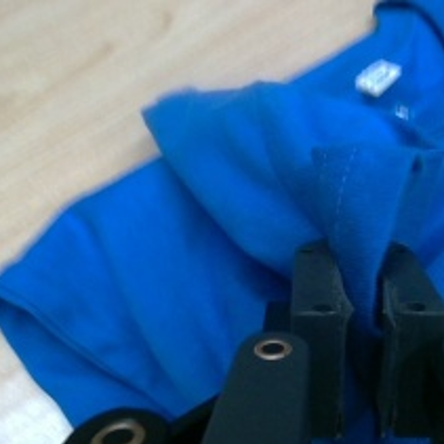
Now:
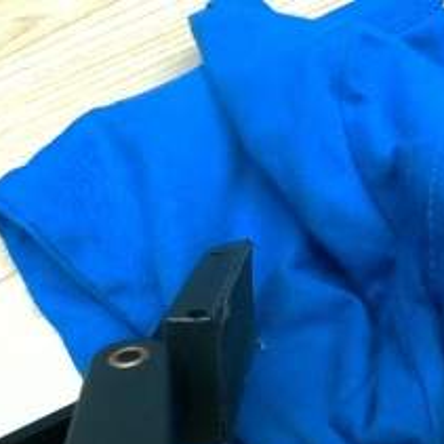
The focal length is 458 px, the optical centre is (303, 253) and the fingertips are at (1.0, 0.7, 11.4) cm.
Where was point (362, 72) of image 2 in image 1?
[282, 110]
